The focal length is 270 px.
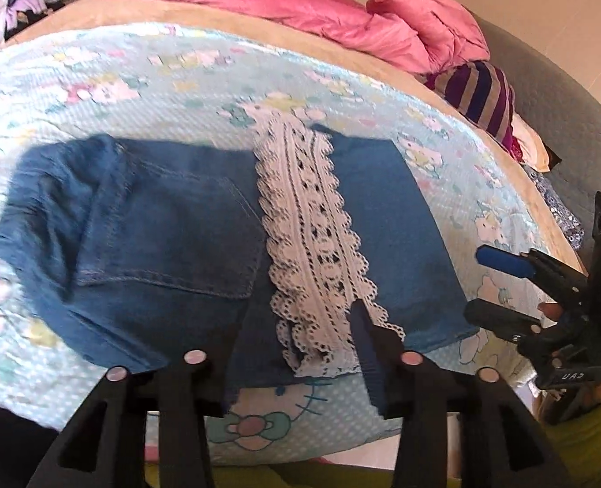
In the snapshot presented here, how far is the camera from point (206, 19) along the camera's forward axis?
0.480 metres

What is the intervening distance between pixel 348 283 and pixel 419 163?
0.273 metres

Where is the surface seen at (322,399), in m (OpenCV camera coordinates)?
(0.013, 0.097, 0.149)

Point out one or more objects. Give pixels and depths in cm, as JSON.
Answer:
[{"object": "pocket", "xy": [165, 236], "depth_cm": 14.1}]

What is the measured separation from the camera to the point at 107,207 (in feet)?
0.407

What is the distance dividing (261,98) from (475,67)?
106.0cm

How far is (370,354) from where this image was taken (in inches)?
3.28

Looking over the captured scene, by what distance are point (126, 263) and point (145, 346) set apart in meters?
0.043

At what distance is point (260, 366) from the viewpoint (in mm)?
135

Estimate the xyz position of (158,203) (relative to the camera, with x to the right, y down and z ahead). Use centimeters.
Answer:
(-9.0, -2.5, 15.3)

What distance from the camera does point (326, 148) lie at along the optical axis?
0.779 ft

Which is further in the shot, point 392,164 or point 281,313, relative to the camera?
point 392,164

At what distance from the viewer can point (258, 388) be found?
0.457 ft

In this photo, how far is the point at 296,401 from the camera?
0.143 m

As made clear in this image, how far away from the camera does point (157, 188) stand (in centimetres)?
16.1

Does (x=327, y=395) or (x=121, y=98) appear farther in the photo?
(x=121, y=98)

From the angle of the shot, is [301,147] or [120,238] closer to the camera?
[120,238]

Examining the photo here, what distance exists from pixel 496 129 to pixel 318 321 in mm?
1032
